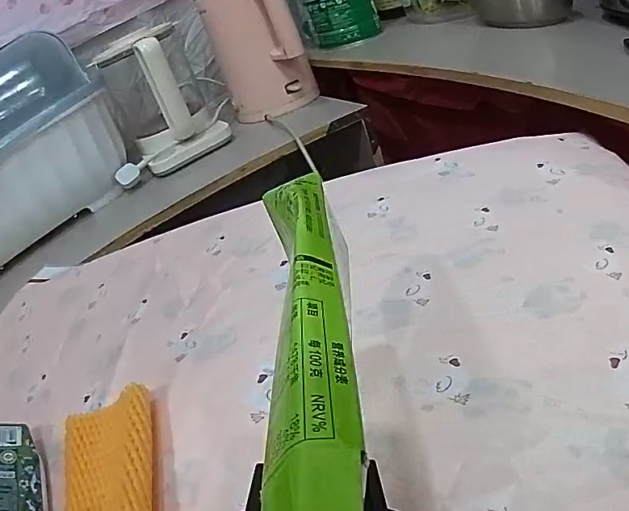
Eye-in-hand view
The point at 400,98 appears at a camera distance of 744 millimeters.
The point at 576,349 appears at a camera distance of 229 millimeters.
The point at 352,127 appears at a camera distance of 724 millimeters.
The point at 314,312 appears at a camera distance of 118 millimeters.
The point at 614,33 appears at a camera distance of 583 millimeters.
